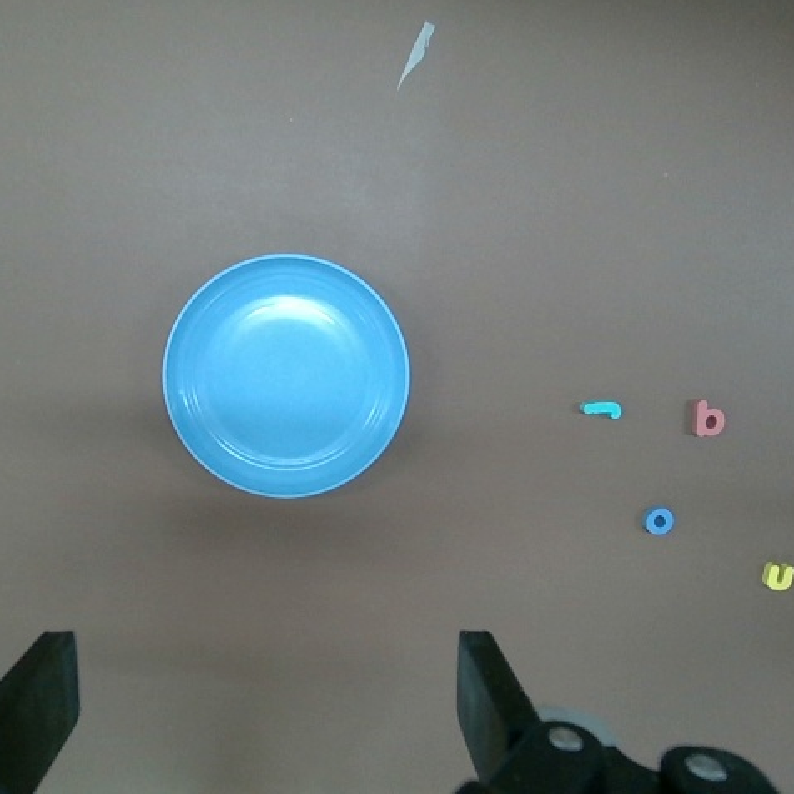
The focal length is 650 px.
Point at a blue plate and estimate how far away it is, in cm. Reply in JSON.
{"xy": [284, 356], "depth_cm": 53.5}
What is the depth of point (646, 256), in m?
0.539
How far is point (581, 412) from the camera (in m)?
0.560
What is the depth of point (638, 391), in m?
0.558
